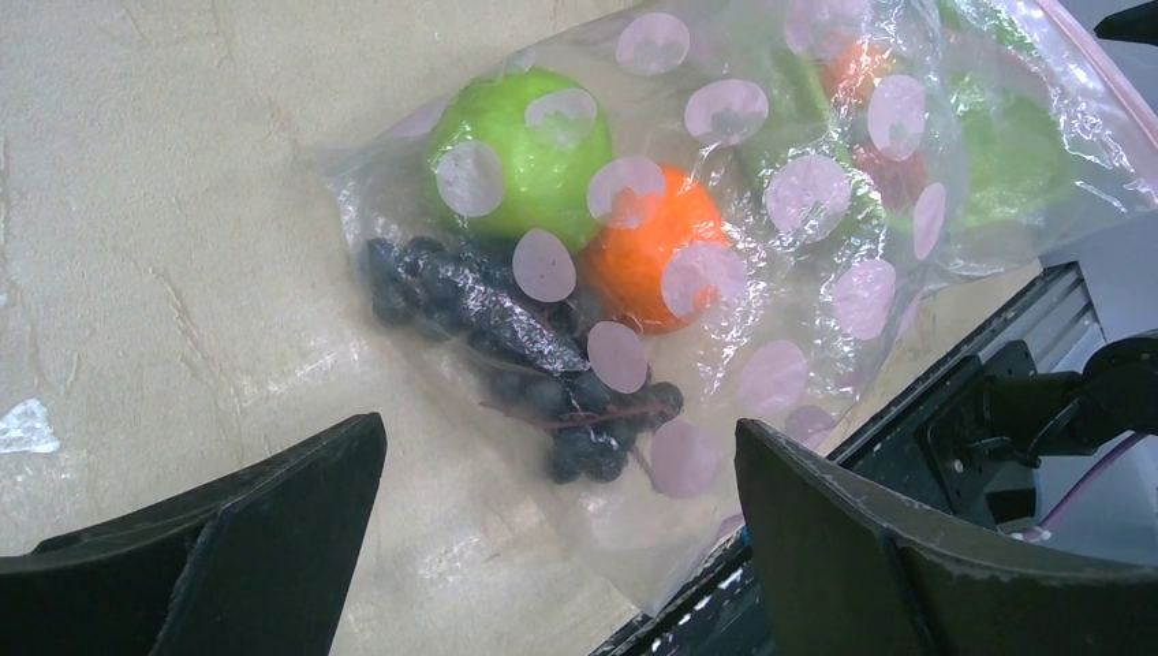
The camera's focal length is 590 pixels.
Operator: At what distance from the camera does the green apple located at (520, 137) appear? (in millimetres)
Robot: about 205 mm
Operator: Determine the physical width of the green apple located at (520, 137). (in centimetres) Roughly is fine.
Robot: about 6 cm
